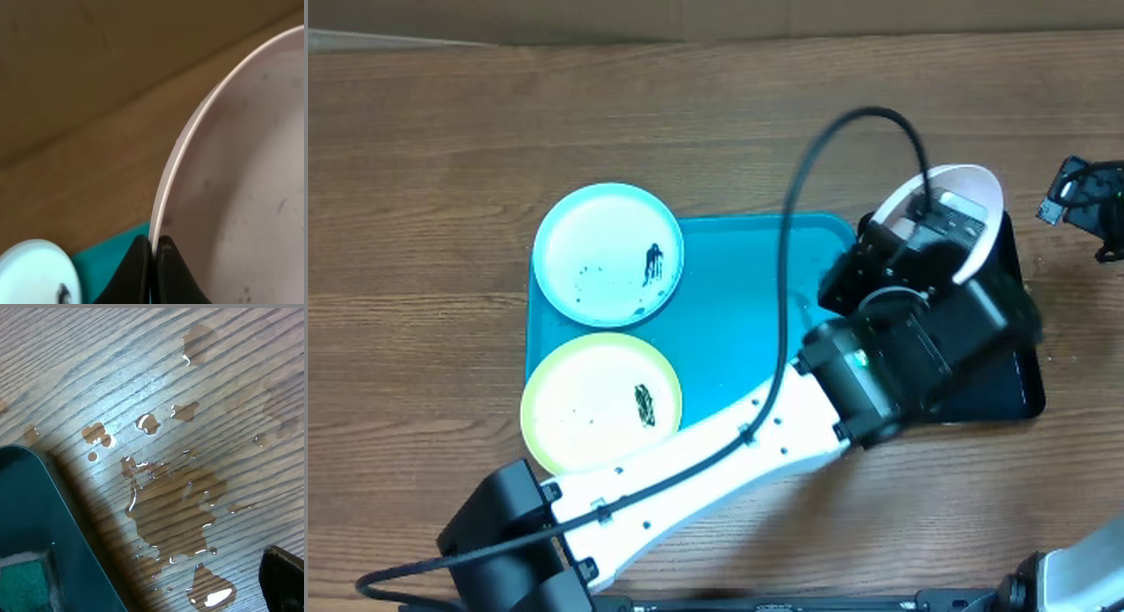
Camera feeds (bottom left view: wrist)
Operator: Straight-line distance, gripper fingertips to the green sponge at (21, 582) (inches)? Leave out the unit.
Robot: 5.9
